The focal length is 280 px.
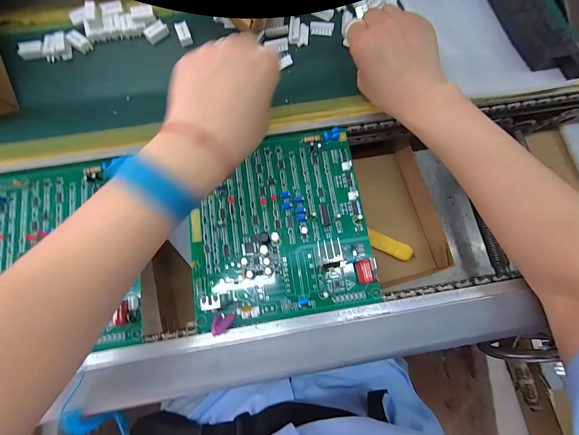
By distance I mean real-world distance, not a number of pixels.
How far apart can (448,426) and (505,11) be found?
739mm

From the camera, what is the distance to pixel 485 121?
0.771 ft

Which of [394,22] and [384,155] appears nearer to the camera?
[394,22]

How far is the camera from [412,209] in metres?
0.398

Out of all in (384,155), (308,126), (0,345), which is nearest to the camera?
(0,345)

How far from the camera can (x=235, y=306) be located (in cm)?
26.7

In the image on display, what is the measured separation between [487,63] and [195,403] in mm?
546

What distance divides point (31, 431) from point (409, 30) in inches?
15.54

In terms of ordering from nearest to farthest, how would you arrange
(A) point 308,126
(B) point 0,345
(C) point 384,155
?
(B) point 0,345 → (A) point 308,126 → (C) point 384,155

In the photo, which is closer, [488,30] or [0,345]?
[0,345]

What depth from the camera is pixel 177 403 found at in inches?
15.27

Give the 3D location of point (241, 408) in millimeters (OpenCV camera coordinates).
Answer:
(-59, 234, 343)

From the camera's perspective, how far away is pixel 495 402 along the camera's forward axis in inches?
18.57

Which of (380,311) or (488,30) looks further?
(488,30)

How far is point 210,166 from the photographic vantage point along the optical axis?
17.5cm

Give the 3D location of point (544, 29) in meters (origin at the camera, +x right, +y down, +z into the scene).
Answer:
(0.285, -0.210, 0.315)

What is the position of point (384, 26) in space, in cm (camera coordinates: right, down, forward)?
(8.4, -17.0, 25.1)

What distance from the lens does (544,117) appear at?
1.283 ft

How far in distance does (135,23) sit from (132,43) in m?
0.021

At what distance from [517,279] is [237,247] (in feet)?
0.886

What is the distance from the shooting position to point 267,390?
1.137 feet

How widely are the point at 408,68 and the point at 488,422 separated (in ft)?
1.912

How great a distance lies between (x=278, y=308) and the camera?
0.267 meters
